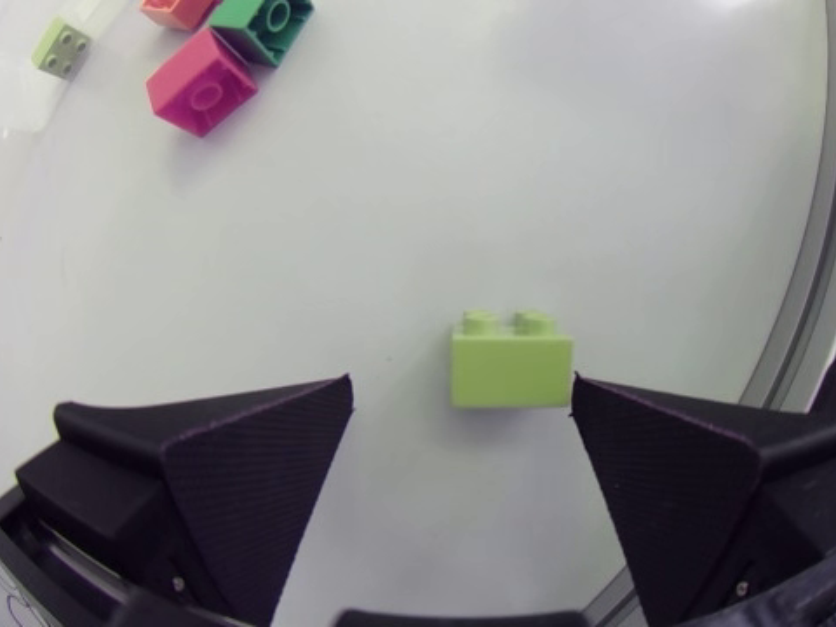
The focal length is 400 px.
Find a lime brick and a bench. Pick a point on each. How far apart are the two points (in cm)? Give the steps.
Lime brick: pixel (512, 363), depth ≈ 9.7 cm
Bench: pixel (441, 175), depth ≈ 12.9 cm
Offset across the image ≈ 6.0 cm
Depth offset = 12.9 − 9.7 = 3.2 cm
Total distance = √(offset across the image² + depth offset²) = √(6.0² + 3.2²) = 6.8 cm
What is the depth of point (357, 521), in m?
0.13
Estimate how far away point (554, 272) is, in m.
0.13
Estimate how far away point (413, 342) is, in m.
0.13
